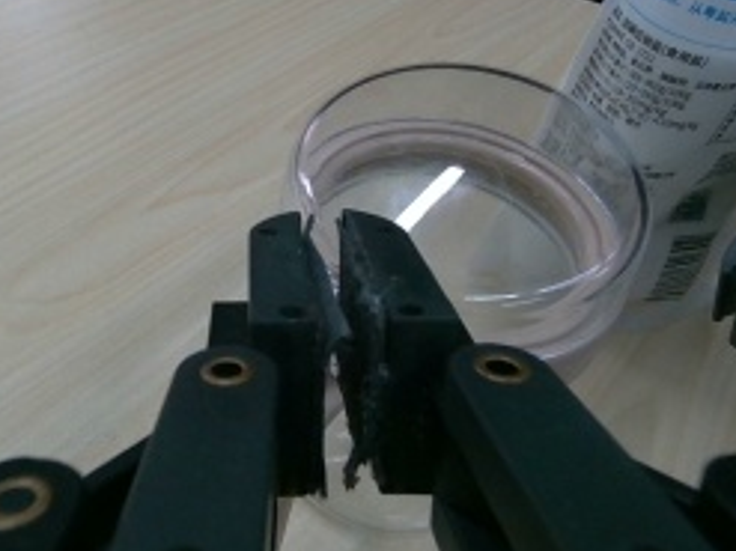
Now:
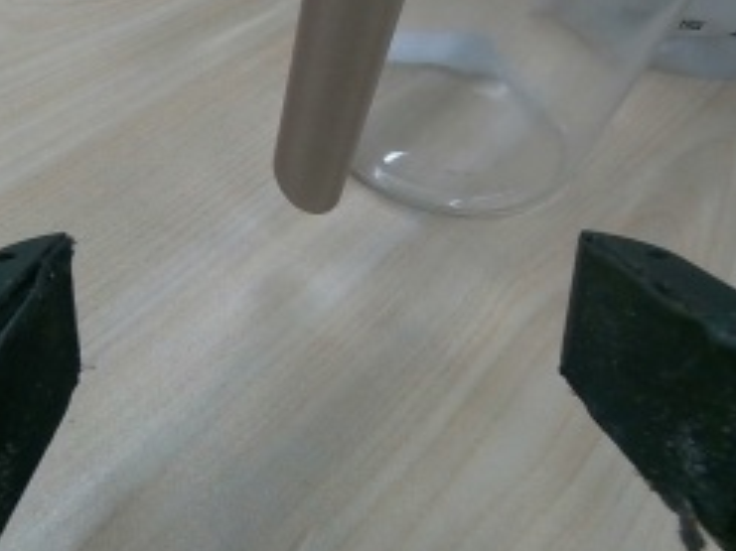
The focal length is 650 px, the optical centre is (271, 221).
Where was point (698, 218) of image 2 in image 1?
hidden
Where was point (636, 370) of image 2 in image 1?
on the gripper
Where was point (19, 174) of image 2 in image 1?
hidden
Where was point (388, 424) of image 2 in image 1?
out of view
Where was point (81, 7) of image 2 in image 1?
[70, 301]
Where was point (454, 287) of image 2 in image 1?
out of view
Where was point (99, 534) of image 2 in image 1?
out of view
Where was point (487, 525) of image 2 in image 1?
out of view
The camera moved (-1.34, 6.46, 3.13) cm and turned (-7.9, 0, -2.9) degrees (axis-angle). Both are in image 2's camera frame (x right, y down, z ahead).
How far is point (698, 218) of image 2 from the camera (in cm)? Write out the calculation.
Same point in image 1: hidden, so can't triangulate
Estimated depth ≈ 17.9 cm
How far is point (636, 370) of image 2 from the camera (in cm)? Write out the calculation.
Same point in image 1: it moves with the camera, so can't triangulate
Estimated depth ≈ 7.8 cm
